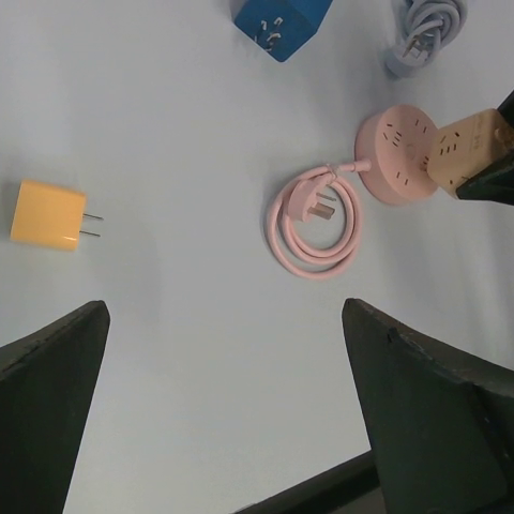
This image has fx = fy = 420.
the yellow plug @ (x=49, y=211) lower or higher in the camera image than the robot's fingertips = higher
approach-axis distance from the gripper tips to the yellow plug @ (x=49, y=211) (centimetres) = 11.8
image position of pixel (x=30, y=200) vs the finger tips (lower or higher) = higher
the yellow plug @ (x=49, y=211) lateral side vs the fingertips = left
